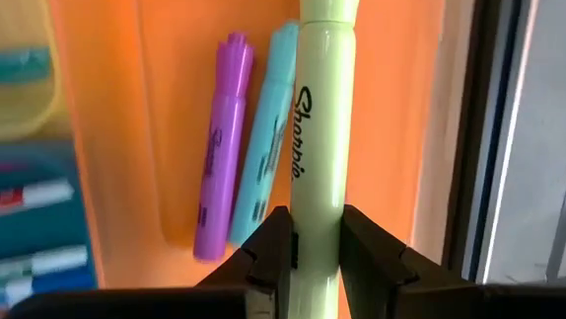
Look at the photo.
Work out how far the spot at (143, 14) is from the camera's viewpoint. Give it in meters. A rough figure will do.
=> The depth is 0.16 meters.
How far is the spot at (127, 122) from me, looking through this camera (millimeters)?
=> It's about 166 millimeters away.
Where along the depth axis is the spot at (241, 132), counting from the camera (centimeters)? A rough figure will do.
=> That's 17 centimeters.
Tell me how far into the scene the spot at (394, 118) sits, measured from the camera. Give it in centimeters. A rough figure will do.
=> The depth is 19 centimeters.
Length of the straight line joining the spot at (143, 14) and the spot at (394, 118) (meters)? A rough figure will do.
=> They're about 0.15 meters apart.
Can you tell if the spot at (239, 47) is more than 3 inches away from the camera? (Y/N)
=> Y
